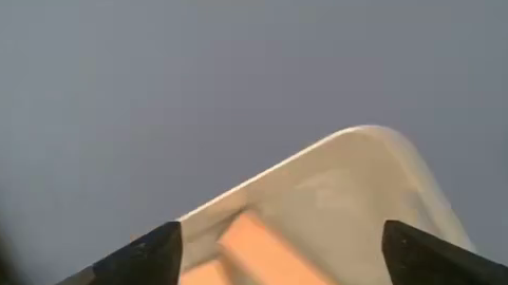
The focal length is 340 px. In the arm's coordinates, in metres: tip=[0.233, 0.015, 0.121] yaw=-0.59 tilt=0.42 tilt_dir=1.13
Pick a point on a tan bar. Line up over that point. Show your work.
Tan bar: at (256, 248)
Spot straight below the gripper: (279, 222)
Error right in the image ≈ -0.015 m
Error up in the image ≈ -0.016 m
Image right, in the arm's axes = (cos(yaw), sin(yaw)) = (cos(-0.59), sin(-0.59)) = (0.831, -0.556)
Image up, in the arm's axes = (-sin(yaw), cos(yaw)) = (0.556, 0.831)
Move = error right * image right + error up * image up = -0.015 * (0.831, -0.556) + (-0.016) * (0.556, 0.831) = (-0.021, -0.005) m
New position = tip + move = (0.233, 0.015) + (-0.021, -0.005) = (0.212, 0.010) m
Distance to move = sqrt((-0.021)^2 + (-0.005)^2) = 0.022 m
Already lined up (within 0.02 m)? 0.022 >= 0.02, so no
